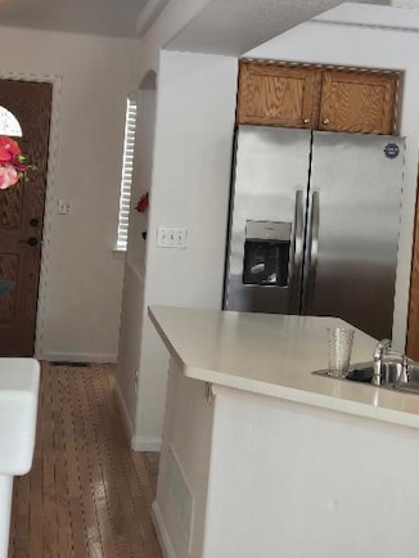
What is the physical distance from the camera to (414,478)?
2819 mm

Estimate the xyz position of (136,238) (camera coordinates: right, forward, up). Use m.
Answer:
(-0.47, 6.68, 0.27)

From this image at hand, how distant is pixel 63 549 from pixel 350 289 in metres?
2.02

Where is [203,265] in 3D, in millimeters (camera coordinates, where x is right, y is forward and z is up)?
(-30, 5409, 73)

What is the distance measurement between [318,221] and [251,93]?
798 millimetres

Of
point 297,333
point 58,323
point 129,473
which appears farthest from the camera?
point 58,323

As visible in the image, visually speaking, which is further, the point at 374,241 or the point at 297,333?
the point at 374,241

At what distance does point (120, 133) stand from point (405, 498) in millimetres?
5420

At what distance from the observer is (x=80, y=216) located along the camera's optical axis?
25.7 feet

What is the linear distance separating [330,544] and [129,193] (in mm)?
5159

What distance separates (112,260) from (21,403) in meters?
6.01

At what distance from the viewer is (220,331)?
153 inches

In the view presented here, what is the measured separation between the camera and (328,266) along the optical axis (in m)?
5.17

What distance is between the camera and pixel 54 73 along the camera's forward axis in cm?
770

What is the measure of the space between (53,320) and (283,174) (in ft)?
10.9

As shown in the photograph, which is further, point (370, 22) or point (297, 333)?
point (370, 22)

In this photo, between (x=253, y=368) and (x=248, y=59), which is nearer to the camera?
(x=253, y=368)

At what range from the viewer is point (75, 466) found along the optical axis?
5.09m

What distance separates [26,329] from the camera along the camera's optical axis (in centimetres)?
797

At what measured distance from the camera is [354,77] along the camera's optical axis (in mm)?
5414

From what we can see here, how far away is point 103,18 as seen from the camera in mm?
7069

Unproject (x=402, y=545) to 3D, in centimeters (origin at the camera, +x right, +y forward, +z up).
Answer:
(53, 284, -73)

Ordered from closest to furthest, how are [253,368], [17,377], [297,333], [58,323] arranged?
1. [17,377]
2. [253,368]
3. [297,333]
4. [58,323]
